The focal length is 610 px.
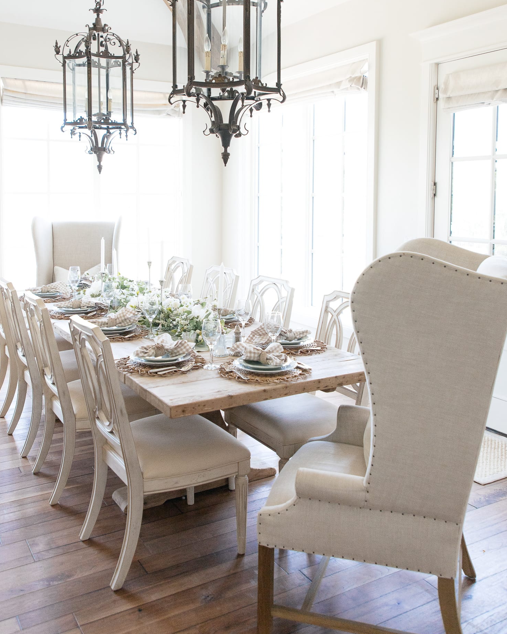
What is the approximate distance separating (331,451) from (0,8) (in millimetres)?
4816

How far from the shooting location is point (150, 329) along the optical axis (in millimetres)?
2830

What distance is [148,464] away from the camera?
2070 mm

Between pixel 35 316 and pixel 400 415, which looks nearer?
pixel 400 415

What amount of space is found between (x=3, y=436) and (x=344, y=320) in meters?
2.54

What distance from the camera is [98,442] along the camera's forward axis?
2324mm

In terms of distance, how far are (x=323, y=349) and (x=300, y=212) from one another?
2983 mm

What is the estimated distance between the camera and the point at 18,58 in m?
5.23

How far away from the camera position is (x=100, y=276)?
3698 mm

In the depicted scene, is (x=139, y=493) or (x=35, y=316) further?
(x=35, y=316)

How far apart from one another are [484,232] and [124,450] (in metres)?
2.63

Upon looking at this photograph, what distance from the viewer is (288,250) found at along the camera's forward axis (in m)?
5.57

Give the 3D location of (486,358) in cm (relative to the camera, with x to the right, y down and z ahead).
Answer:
(55, 10, 145)

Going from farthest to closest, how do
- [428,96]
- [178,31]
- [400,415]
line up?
[178,31] → [428,96] → [400,415]

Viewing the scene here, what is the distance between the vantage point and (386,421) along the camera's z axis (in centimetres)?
154

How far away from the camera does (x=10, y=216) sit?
5.46 metres

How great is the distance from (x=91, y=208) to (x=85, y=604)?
4.43 m

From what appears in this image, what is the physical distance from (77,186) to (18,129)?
0.70 metres

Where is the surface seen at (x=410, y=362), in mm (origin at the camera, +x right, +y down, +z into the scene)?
(379, 110, 1488)

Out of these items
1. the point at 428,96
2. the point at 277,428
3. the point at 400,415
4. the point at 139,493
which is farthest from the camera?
the point at 428,96

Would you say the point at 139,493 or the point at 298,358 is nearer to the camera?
the point at 139,493

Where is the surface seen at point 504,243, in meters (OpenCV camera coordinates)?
(1.45, -0.42, 3.56)

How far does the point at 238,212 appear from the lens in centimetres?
611
